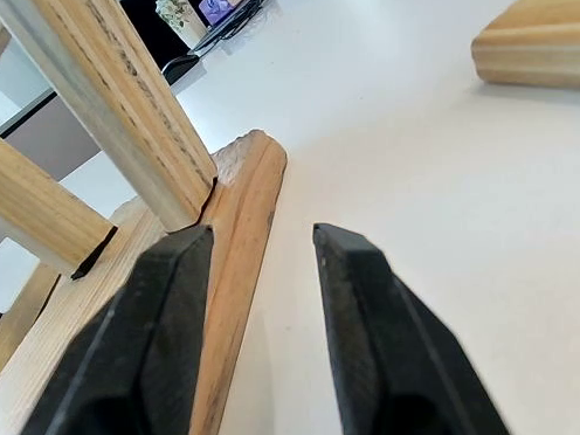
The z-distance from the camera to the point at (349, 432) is 3 inches.
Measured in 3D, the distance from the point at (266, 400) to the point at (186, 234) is 2 inches.
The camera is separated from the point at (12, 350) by 8 inches.
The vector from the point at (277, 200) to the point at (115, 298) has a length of 5 inches.
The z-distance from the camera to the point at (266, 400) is 4 inches.
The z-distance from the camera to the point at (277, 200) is 7 inches.
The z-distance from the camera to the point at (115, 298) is 3 inches.
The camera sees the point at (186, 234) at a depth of 4 inches.
